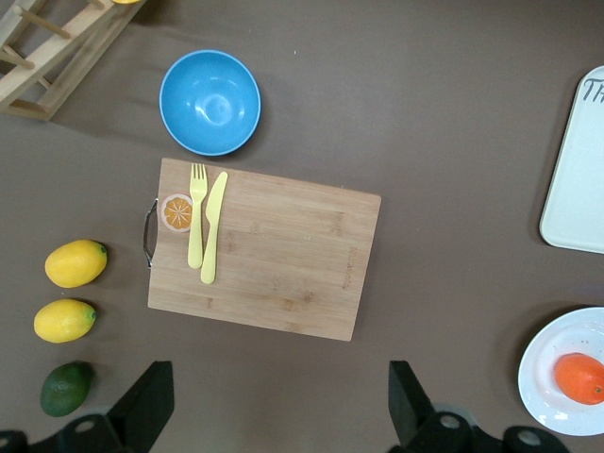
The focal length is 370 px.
<question>Can you tell how far pixel (302, 396) is from the camera?</question>
<answer>Approximately 620 millimetres.</answer>
<question>Is pixel (371, 207) more distant from the camera than 420 millimetres? Write 1 for yes and 0 for no.</question>
<answer>1</answer>
<question>I want to know how far pixel (158, 226) is from the camera.</question>
<answer>The camera is 560 millimetres from pixel (158, 226).</answer>
<question>what is distance of pixel (78, 222) to the camera</question>
<answer>Roughly 568 millimetres from the viewpoint.</answer>
